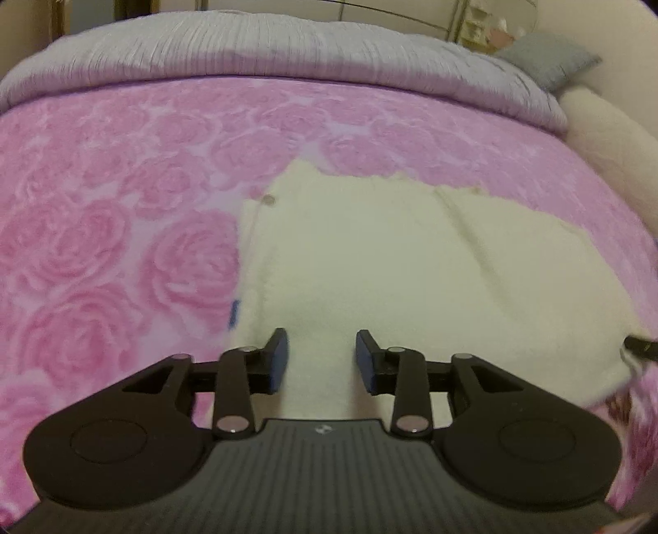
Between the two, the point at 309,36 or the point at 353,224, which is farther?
the point at 309,36

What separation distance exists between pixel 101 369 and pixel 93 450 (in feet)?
0.527

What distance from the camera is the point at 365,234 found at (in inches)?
9.77

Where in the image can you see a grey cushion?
(547, 60)

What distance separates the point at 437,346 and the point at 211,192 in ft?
0.878

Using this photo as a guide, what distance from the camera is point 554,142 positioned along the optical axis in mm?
795

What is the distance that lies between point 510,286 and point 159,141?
18.49 inches

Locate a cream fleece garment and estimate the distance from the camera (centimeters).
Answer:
(395, 263), 22.9 centimeters

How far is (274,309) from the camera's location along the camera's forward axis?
0.620ft

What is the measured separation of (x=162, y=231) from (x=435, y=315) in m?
0.246

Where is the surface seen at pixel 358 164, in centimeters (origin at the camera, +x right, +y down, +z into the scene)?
(5.0, -13.8, 40.2)

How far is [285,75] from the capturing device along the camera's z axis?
634 mm

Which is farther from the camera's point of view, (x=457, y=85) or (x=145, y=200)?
(x=457, y=85)

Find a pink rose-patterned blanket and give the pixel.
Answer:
[123,206]

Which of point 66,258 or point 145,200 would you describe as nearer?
point 66,258

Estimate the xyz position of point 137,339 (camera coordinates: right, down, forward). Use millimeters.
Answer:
(-130, 53, 184)

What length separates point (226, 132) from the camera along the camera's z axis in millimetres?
409

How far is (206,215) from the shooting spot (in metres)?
0.285

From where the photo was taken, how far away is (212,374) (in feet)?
0.291

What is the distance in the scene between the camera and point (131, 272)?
0.221 meters

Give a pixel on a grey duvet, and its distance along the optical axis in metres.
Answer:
[267,45], 0.586 metres
